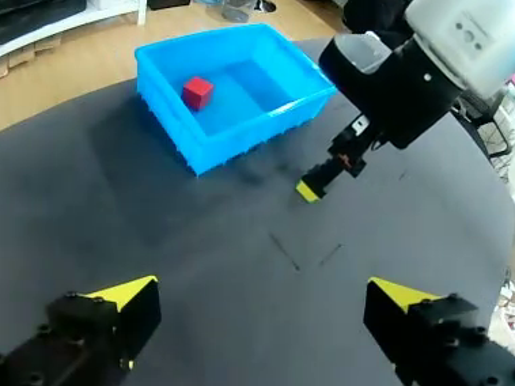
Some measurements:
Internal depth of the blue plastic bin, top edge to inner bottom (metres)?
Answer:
0.068
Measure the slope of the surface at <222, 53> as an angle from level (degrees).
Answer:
85
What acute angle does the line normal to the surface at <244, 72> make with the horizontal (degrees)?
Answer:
87
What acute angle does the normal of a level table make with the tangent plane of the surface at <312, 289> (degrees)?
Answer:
90
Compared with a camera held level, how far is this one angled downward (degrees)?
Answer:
57
